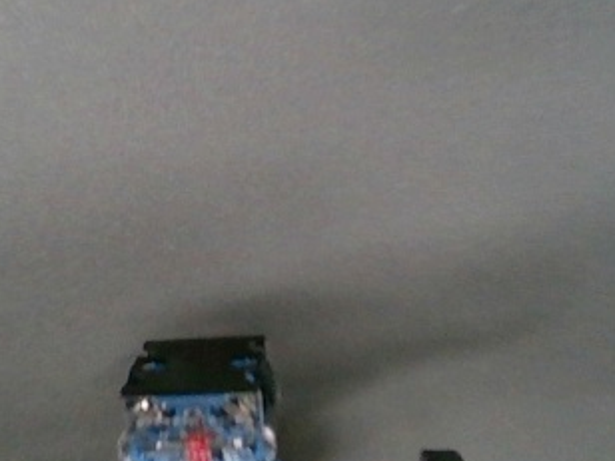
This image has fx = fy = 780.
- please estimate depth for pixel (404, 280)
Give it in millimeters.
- About 197 millimeters.
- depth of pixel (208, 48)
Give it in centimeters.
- Roughly 17.7 centimeters.
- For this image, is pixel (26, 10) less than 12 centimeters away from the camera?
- no
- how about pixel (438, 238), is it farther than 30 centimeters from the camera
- no
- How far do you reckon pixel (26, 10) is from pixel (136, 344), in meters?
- The distance is about 0.088 meters.
